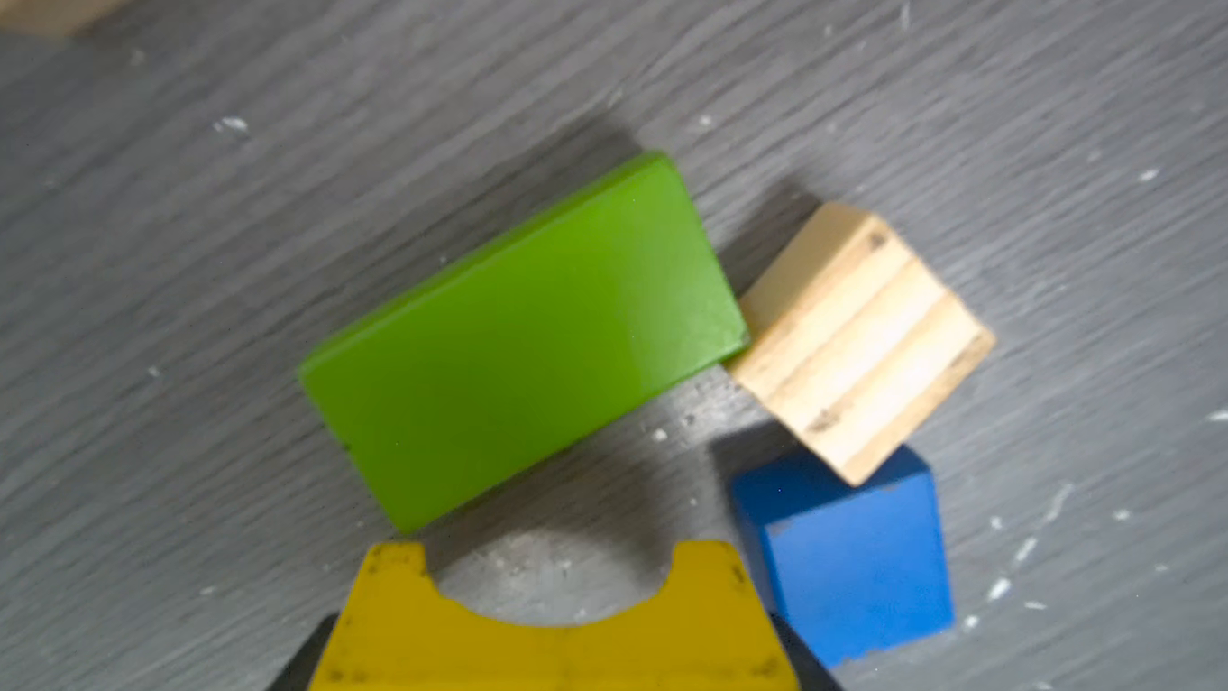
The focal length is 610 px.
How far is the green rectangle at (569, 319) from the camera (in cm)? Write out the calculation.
Physical span ≈ 5.9 cm
Opposite edges: (343, 445), (708, 243)
Span in the image = √((708 − 343)² + (445 − 243)²) = 417 px
Distance = focal length × physical span ÷ span in the image = 610 × 5.9 ÷ 417 = 8.6 cm
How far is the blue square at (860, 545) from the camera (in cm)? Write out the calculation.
Physical span ≈ 2.9 cm
Opposite edges: (767, 575), (940, 520)
Span in the image = √((940 − 767)² + (575 − 520)²) = 182 px
Distance = focal length × physical span ÷ span in the image = 610 × 2.9 ÷ 182 = 9.7 cm
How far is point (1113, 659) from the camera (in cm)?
12.6
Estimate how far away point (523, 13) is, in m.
0.09
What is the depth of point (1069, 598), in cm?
12.2
